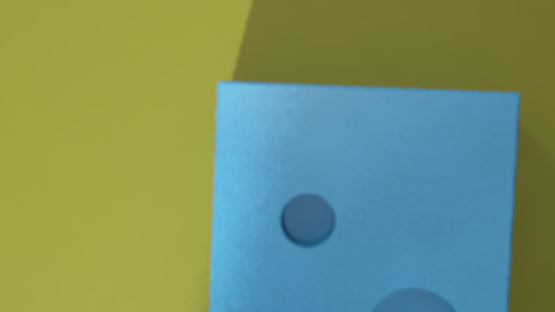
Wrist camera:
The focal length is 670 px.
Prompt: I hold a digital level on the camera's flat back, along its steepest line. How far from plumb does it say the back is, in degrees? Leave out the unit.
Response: 87

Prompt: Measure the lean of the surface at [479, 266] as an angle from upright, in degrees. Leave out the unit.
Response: 90

